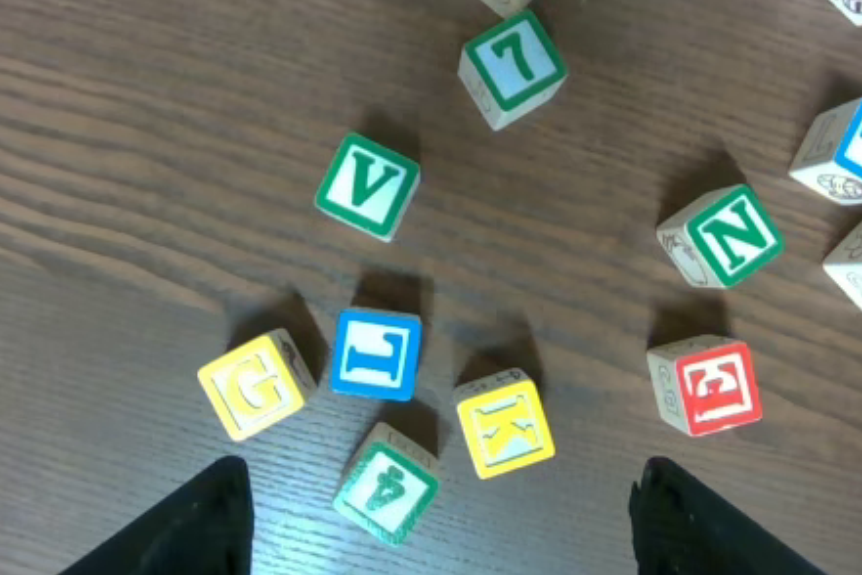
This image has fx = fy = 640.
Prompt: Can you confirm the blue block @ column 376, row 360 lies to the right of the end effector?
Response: no

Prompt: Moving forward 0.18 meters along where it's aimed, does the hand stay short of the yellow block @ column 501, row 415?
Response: no

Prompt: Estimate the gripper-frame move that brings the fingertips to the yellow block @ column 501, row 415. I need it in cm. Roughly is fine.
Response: 2 centimeters to the right / 8 centimeters down / 12 centimeters forward

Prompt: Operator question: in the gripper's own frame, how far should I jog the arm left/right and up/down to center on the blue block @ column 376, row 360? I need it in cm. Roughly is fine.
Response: 2 centimeters to the left / 6 centimeters down

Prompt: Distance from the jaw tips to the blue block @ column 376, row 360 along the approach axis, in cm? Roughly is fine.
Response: about 12 centimeters

